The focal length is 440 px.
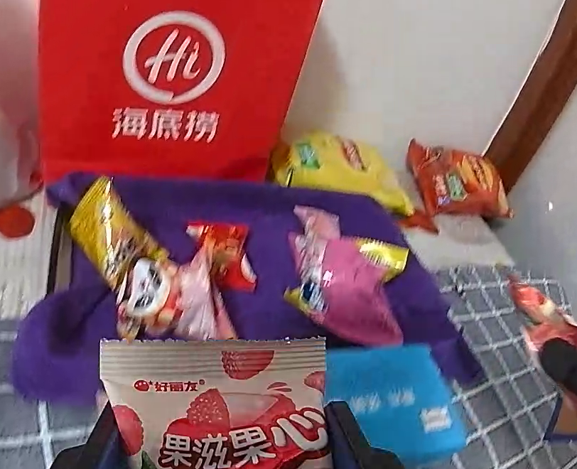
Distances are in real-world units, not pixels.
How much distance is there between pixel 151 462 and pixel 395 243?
39.8cm

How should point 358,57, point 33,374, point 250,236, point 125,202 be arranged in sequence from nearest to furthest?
point 33,374 → point 125,202 → point 250,236 → point 358,57

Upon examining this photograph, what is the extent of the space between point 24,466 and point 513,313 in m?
0.520

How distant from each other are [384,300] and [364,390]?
0.325 feet

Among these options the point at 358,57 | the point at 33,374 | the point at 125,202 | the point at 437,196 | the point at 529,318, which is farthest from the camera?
the point at 437,196

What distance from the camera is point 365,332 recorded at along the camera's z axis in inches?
13.15

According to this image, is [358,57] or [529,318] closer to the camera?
[529,318]

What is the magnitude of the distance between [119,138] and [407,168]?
460 mm

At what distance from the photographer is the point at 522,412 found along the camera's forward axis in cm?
36.5

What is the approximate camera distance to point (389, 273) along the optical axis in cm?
36.2

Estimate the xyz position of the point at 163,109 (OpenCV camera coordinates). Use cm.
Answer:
(-10.7, -11.3, 36.8)

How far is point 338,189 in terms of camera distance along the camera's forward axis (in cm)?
49.6

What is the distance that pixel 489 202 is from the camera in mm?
639

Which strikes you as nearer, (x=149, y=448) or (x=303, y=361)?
(x=149, y=448)

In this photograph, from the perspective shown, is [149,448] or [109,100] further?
[109,100]

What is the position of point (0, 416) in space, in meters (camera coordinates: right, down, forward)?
(-0.183, 0.113, 0.218)

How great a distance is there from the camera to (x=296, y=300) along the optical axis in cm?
35.7

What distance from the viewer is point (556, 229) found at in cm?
63.4

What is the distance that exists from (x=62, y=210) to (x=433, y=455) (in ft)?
1.141

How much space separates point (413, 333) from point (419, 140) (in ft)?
1.222

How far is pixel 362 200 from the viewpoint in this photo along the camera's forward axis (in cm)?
48.8

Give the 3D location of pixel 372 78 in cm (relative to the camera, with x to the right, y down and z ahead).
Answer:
(11.5, -20.8, 55.0)

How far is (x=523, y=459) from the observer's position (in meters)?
0.323
